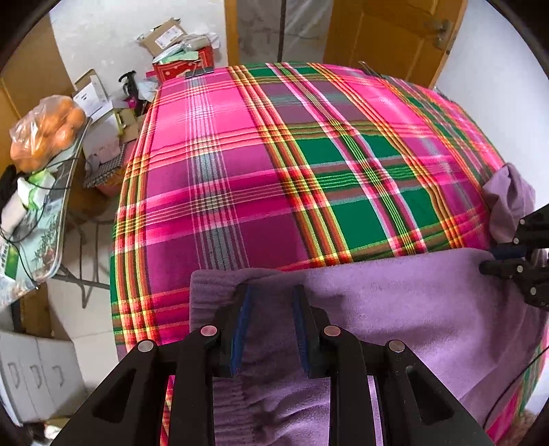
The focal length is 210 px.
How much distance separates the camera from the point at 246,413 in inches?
3.73

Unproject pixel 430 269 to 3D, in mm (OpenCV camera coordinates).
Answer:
(126, 27, 136)

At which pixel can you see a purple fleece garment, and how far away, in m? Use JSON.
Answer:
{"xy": [394, 308], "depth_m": 0.125}

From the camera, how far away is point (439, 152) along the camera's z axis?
212 mm

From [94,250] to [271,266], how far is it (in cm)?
114.9

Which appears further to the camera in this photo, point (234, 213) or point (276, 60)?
point (276, 60)

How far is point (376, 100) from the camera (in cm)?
25.0

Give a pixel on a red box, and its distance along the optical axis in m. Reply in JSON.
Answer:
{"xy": [181, 65], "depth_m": 0.669}

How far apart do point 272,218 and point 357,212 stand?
0.069 metres

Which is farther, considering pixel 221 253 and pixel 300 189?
pixel 300 189

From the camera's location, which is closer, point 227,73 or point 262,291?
point 262,291

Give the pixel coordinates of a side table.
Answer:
(51, 219)

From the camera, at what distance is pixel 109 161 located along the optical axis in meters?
0.790

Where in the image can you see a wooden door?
(387, 31)

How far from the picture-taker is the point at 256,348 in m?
0.113

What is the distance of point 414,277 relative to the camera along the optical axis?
13.4 centimetres

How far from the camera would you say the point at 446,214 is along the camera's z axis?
0.552ft

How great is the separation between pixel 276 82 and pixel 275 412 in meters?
0.364

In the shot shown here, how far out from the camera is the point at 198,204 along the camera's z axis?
15.7 centimetres

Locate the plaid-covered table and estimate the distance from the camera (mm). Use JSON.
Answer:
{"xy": [274, 154], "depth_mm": 182}

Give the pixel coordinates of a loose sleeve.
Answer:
(511,199)

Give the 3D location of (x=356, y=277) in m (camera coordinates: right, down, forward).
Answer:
(0.054, 0.027, 0.131)
